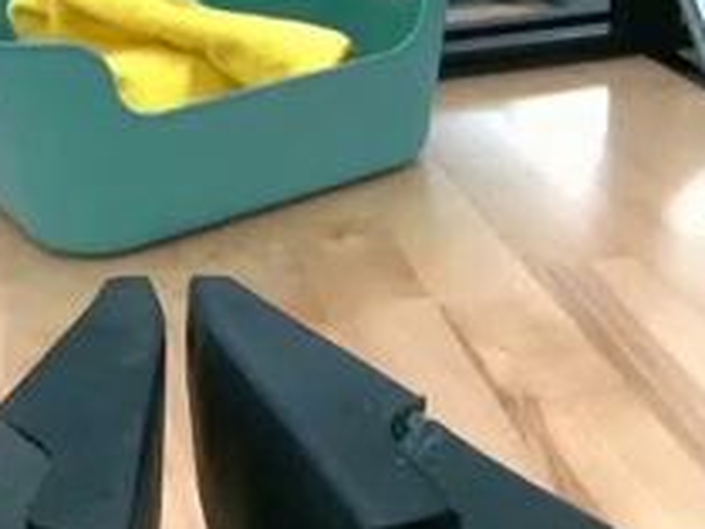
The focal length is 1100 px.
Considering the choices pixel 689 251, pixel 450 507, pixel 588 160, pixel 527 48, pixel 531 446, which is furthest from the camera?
pixel 527 48

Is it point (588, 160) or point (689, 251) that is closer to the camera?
point (689, 251)

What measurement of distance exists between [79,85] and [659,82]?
1.396 ft

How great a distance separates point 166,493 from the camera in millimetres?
392

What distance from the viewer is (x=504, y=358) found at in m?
0.469

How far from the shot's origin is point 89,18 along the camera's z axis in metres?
0.578

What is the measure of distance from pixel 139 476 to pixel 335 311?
433 mm

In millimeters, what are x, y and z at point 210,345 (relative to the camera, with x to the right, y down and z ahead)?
(-12, 7, 94)

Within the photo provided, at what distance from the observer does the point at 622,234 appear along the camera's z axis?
22.41 inches

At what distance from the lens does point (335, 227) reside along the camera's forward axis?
58.8cm

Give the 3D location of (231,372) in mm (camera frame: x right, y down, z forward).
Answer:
(-10, 9, 90)

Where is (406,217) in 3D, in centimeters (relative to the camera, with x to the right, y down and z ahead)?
(2.5, -2.5, 59.3)

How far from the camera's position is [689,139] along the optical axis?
0.677 meters

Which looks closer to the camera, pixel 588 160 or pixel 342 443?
pixel 342 443

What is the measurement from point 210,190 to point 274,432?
495 mm

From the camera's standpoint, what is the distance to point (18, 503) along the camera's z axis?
0.062m

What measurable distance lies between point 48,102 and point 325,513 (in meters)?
0.464

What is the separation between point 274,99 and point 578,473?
0.816 feet

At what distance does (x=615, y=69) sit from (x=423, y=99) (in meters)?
0.222

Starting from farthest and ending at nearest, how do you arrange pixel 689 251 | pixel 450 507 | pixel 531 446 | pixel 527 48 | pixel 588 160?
1. pixel 527 48
2. pixel 588 160
3. pixel 689 251
4. pixel 531 446
5. pixel 450 507

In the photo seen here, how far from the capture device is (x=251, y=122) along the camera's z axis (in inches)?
22.12

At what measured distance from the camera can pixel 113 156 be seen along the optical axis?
0.524 m

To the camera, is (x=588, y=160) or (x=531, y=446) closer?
(x=531, y=446)
